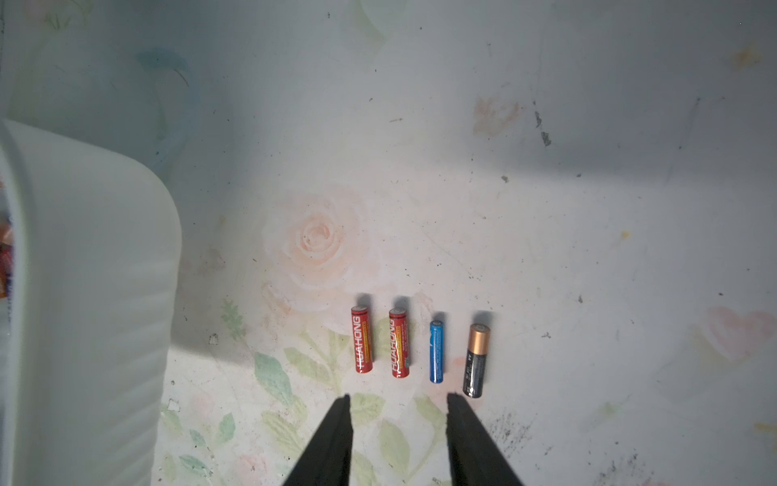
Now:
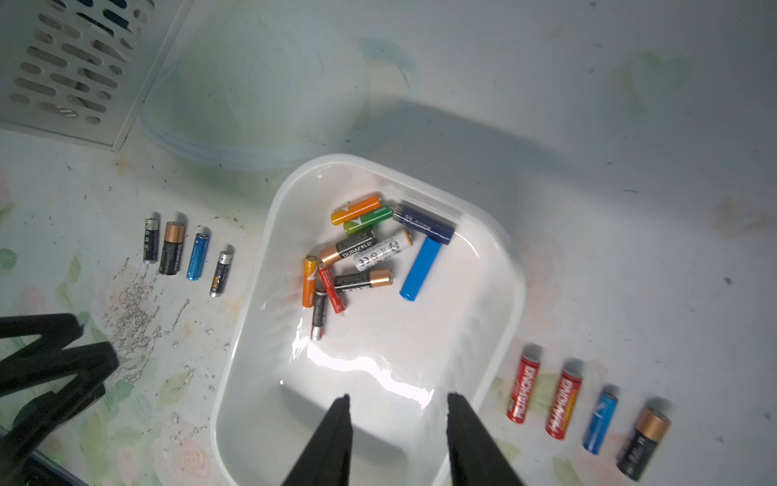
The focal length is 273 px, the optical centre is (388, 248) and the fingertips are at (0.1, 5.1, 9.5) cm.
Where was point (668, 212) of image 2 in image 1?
[435, 130]
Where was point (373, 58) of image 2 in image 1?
[152, 68]
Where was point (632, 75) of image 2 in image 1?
[368, 11]
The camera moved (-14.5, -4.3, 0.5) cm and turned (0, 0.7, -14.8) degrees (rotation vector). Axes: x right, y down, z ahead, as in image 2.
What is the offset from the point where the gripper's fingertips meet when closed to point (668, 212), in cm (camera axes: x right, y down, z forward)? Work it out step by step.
Same point in image 1: (435, 130)
Lens distortion: small
Without the rotation = (435, 130) rotated by (0, -0.7, 14.8) degrees = (460, 146)
Disparity in x = 460 - 668 = -208 px
Pixels from centre = 460 - 388 = 72 px
Depth = (focal length * move right - pixels from centre * move ahead) / disparity = (273 * (-14.5) - 72 * 0.5) / (-208) = (-3958.5 - 36) / (-208) = -3994.5 / (-208) = 19.2 cm
Right of the camera ~ 19.8 cm
Down from the camera ~ -2.4 cm
Offset = (right, down, depth) - fingertips = (19.8, -2.4, 19.2) - (0.1, 5.1, 9.5) = (19.7, -7.5, 9.7) cm
Between the fingers? no
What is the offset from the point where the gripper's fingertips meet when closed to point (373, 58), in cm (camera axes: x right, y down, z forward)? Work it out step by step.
Same point in image 1: (152, 68)
Lens distortion: small
Without the rotation = (152, 68) rotated by (0, -0.7, 14.8) degrees = (201, 11)
Disparity in x = 201 - 373 = -172 px
Pixels from centre = 201 - 388 = -187 px
Depth = (focal length * move right - pixels from centre * move ahead) / disparity = (273 * (-14.5) - (-187) * 0.5) / (-172) = (-3958.5 - (-93.5)) / (-172) = -3865 / (-172) = 22.5 cm
Right of the camera ~ -1.3 cm
Down from the camera ~ -14.6 cm
Offset = (right, down, depth) - fingertips = (-1.3, -14.6, 22.5) - (0.1, 5.1, 9.5) = (-1.4, -19.7, 13.0) cm
Between the fingers? no
